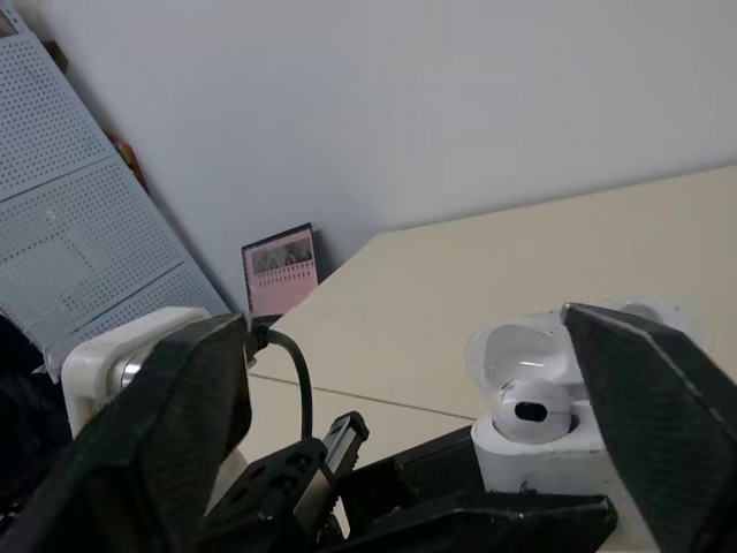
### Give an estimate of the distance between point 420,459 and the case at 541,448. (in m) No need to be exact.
0.05

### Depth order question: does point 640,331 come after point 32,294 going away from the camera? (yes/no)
no

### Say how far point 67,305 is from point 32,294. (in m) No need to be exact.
0.08

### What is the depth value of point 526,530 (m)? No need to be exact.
0.10

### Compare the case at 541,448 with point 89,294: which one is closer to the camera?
case at 541,448

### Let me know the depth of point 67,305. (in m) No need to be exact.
1.21

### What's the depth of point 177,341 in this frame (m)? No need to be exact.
0.08

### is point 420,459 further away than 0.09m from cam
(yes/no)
yes

